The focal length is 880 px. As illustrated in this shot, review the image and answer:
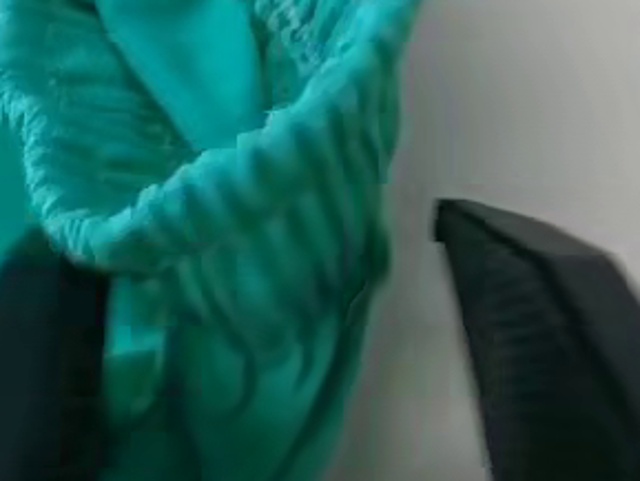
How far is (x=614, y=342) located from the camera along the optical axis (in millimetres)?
74

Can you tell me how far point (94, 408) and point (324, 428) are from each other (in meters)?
0.03

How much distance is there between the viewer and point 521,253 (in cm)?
8.3

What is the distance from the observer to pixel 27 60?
3.77 inches

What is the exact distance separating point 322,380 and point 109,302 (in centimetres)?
2.3

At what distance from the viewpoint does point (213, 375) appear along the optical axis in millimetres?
90

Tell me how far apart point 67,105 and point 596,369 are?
6.1 cm

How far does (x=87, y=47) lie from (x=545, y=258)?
0.06 m

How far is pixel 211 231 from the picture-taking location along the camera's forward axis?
0.248 feet

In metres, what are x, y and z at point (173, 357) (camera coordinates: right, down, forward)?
(-0.015, 0.012, 0.090)

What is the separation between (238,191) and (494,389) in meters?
0.03

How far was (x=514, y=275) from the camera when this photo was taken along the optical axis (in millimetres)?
84

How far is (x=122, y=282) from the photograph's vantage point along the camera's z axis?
0.08m

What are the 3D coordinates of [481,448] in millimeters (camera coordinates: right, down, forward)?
(15, 19, 87)

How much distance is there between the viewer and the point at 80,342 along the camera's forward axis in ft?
0.24

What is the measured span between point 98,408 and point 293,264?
0.073 ft

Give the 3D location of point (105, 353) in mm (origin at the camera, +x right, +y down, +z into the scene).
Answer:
(-20, 10, 80)

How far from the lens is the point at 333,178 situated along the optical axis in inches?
3.07
